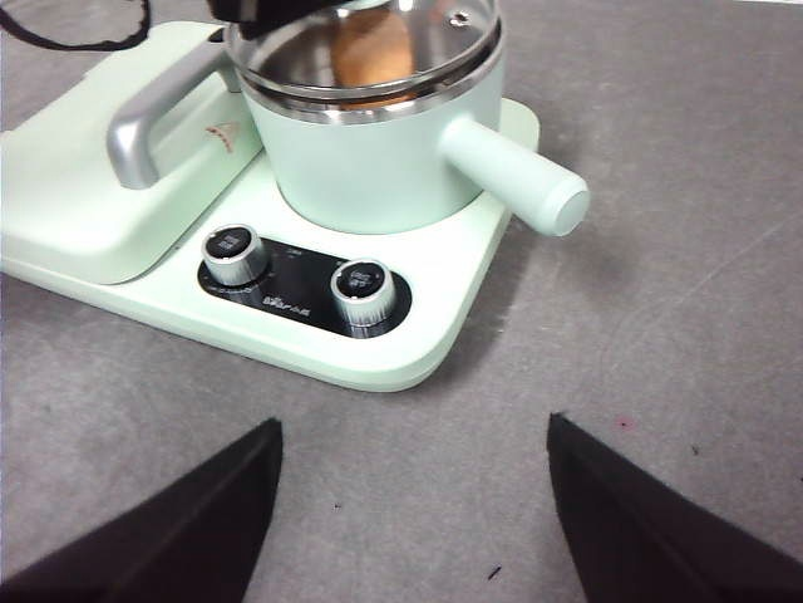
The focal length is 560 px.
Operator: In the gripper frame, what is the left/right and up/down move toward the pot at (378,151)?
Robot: Left 1.8 cm, then up 3.7 cm
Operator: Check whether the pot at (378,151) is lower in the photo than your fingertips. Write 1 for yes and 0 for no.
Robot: 0
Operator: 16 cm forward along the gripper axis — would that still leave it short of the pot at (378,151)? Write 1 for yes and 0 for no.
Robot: 1
